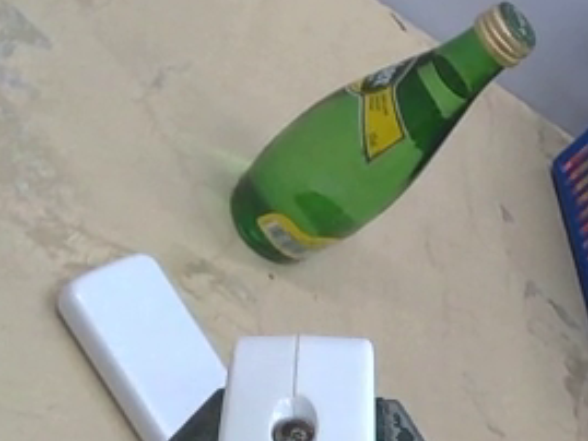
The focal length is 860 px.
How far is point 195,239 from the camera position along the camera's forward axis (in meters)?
0.456

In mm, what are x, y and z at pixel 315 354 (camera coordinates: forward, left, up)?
(113, -3, -18)

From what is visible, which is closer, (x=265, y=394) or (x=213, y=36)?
(x=265, y=394)

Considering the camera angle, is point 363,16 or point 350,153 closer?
point 350,153

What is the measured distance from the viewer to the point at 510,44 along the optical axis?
1.256ft

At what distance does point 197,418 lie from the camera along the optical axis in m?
0.127

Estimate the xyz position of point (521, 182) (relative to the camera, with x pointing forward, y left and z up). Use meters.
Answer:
(0.754, -0.204, 0.034)

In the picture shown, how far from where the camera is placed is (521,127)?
814 mm

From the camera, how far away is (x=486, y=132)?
0.759 meters

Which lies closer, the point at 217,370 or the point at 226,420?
the point at 226,420

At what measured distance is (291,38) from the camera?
621 mm

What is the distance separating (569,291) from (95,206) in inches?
17.40

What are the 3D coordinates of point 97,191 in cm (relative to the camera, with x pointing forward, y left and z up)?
(42.9, 9.6, 1.4)

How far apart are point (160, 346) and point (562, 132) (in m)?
0.621

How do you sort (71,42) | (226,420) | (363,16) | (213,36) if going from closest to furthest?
(226,420), (71,42), (213,36), (363,16)

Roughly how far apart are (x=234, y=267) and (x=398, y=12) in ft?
1.262

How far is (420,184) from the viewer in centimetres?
63.6

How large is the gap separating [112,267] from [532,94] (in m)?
0.578

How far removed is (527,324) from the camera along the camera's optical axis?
63.8cm

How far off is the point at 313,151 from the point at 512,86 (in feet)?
1.511

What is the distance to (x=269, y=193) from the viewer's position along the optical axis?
18.00 inches

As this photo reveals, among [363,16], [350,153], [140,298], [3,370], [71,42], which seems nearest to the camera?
[3,370]

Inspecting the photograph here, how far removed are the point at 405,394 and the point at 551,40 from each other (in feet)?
1.429
